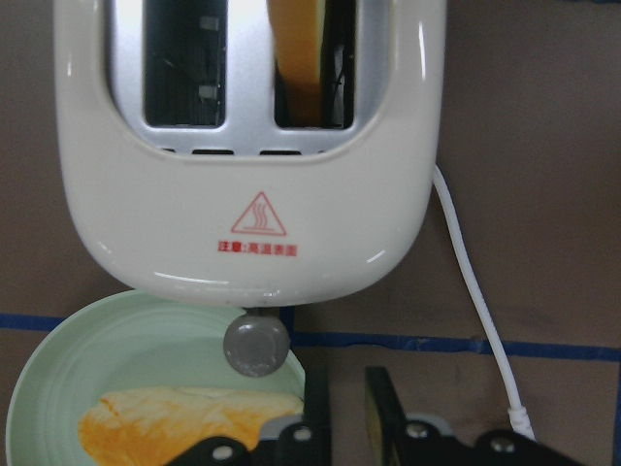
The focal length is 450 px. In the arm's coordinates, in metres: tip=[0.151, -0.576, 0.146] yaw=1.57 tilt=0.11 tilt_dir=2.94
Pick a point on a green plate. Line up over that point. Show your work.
Green plate: pixel (130, 340)
Spot straight below the gripper: (326, 323)
Gap right in the picture ≈ -0.129 m
Gap up in the picture ≈ -0.007 m
Picture right, in the arm's axes = (cos(yaw), sin(yaw)) = (cos(1.57), sin(1.57)) = (0.001, 1.000)
Picture up, in the arm's axes = (-sin(yaw), cos(yaw)) = (-1.000, 0.001)
Move = gap right × picture right + gap up × picture up = -0.129 × (0.001, 1.000) + (-0.007) × (-1.000, 0.001) = (0.007, -0.129) m
New position = tip + move = (0.151, -0.576) + (0.007, -0.129) = (0.158, -0.705) m
Length of the move = √(0.007² + (-0.129)²) = 0.129 m
Lined up to begin with (within 0.02 m)? 0.129 ≥ 0.02, so no
